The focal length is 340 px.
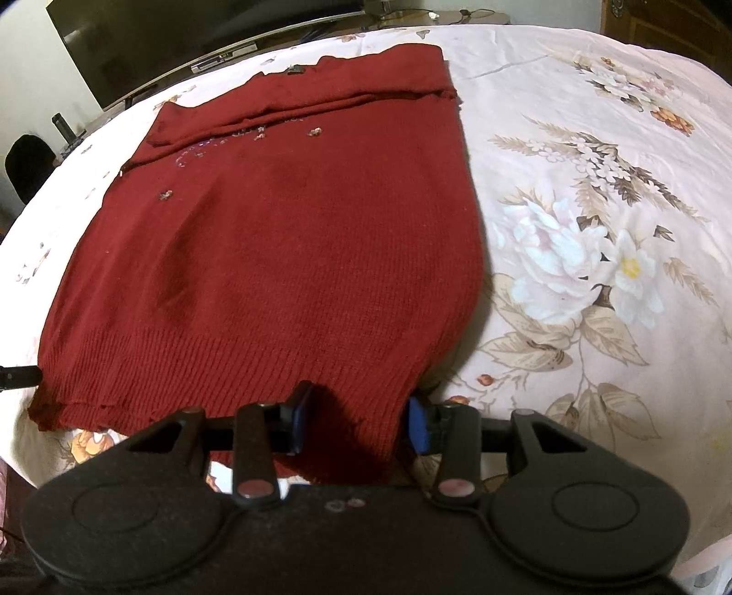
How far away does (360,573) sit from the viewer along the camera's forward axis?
38mm

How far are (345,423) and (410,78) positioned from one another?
358 millimetres

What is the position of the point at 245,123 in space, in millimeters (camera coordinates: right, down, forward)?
(-133, -220, 339)

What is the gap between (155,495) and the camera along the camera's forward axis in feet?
0.158

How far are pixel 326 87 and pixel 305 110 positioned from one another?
0.047 m

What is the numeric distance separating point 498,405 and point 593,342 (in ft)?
0.220

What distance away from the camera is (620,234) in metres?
0.183

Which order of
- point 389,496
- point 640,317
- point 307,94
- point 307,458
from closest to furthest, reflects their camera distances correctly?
point 389,496, point 307,458, point 640,317, point 307,94

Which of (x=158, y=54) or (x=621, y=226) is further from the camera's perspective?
(x=158, y=54)

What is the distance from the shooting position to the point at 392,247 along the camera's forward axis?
201 mm

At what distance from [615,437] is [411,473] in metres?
0.107

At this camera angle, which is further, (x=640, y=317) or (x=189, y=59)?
(x=189, y=59)

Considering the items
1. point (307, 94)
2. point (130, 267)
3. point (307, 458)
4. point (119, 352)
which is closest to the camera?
point (307, 458)

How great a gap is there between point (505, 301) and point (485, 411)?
0.208 feet

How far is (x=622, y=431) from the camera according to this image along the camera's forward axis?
5.00 inches

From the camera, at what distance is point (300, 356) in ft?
0.536

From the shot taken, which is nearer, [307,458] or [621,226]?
[307,458]

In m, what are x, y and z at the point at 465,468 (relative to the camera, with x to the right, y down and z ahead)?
(0.022, 0.033, 0.063)

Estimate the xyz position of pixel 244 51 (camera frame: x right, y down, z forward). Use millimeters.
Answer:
(-419, -942, 918)

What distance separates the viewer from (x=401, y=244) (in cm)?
20.1

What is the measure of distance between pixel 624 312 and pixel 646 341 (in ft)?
0.075

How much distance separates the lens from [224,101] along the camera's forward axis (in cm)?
38.6

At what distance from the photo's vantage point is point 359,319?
179 millimetres
